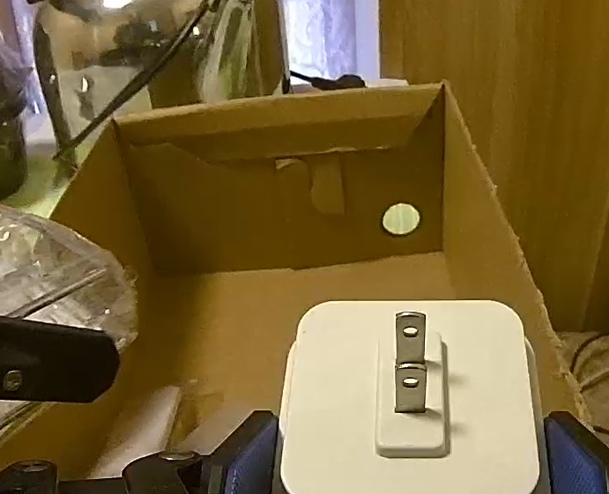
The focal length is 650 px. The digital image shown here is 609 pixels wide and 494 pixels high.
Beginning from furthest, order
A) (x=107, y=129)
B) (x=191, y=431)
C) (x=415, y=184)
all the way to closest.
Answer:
(x=415, y=184), (x=107, y=129), (x=191, y=431)

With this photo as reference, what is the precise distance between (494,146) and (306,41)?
0.90 metres

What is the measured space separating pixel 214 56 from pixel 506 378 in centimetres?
38.7

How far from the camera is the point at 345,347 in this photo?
13.5cm

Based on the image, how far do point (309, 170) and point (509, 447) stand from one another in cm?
31.7

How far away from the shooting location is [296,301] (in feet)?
1.44

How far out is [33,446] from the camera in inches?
10.13

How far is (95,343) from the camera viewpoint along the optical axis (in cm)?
14.7

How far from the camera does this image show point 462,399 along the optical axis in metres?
0.12

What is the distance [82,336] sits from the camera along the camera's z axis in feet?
0.47

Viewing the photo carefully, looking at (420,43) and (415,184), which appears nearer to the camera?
(415,184)

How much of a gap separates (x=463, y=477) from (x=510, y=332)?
0.114ft

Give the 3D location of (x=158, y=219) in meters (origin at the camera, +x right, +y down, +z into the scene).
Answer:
(-0.100, -0.019, 0.441)

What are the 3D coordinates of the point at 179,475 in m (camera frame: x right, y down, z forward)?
(-0.020, 0.034, 0.094)

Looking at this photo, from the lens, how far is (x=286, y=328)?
1.371ft

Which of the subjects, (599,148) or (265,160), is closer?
(265,160)

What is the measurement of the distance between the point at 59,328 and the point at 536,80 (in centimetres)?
68.8

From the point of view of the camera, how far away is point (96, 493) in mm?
88

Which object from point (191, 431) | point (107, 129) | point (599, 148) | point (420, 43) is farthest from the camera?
point (599, 148)

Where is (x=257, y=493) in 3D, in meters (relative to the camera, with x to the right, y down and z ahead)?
(-0.009, 0.044, 0.112)

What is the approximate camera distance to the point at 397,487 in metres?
0.11

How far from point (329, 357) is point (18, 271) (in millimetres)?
89

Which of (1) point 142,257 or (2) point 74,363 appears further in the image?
(1) point 142,257
